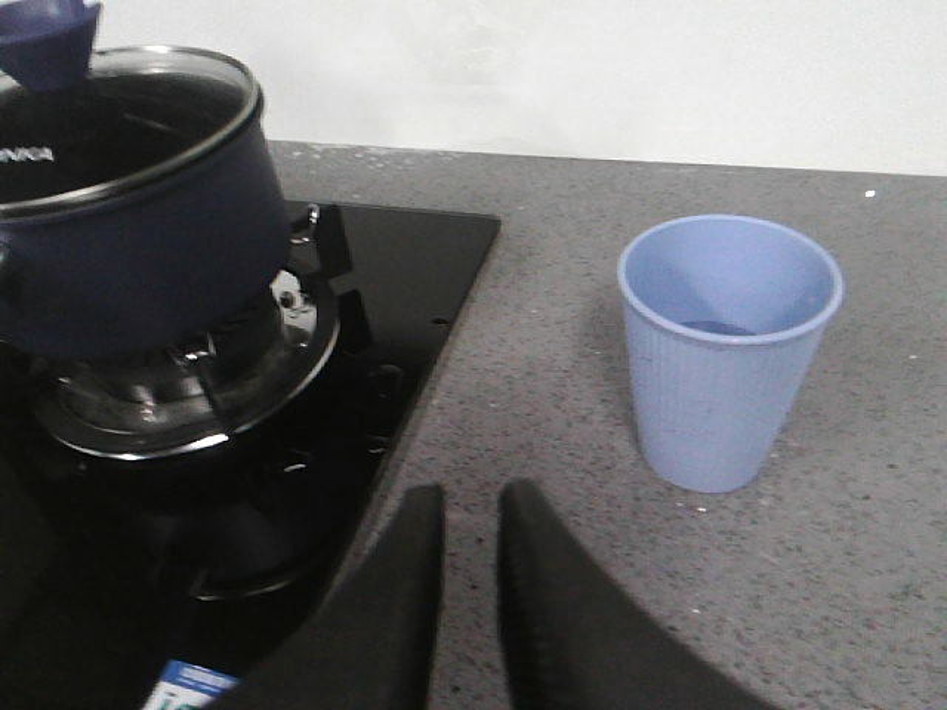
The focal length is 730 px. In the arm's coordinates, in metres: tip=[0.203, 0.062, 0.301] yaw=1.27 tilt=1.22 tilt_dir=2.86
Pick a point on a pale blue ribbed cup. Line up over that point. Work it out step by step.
Pale blue ribbed cup: pixel (734, 296)
Spot straight below the gripper: below the picture
Gap right in the picture: about 0.108 m
Gap up in the picture: about 0.189 m
Picture right, in the arm's axes = (cos(yaw), sin(yaw)) = (cos(1.27), sin(1.27)) = (0.296, 0.955)
Picture up, in the arm's axes = (-sin(yaw), cos(yaw)) = (-0.955, 0.296)
Move = gap right * picture right + gap up * picture up = 0.108 * (0.296, 0.955) + 0.189 * (-0.955, 0.296) = (-0.149, 0.159) m
Goal = tip + move = (0.203, 0.062) + (-0.149, 0.159) = (0.054, 0.221) m
Length of the move = sqrt((-0.149)^2 + 0.159^2) = 0.218 m
Lined up already (within 0.02 m)? 0.218 >= 0.02, so no
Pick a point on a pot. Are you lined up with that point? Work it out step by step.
Pot: pixel (145, 222)
Spot straight below the gripper: below the picture
Gap right in the picture: about -0.141 m
Gap up in the picture: about 0.194 m
Picture right, in the arm's axes = (cos(yaw), sin(yaw)) = (cos(1.27), sin(1.27)) = (0.296, 0.955)
Picture up, in the arm's axes = (-sin(yaw), cos(yaw)) = (-0.955, 0.296)
Move = gap right * picture right + gap up * picture up = -0.141 * (0.296, 0.955) + 0.194 * (-0.955, 0.296) = (-0.227, -0.077) m
Goal = tip + move = (0.203, 0.062) + (-0.227, -0.077) = (-0.024, -0.015) m
Length of the move = sqrt((-0.227)^2 + (-0.077)^2) = 0.240 m
Lined up (within 0.02 m)? 0.240 >= 0.02, so no
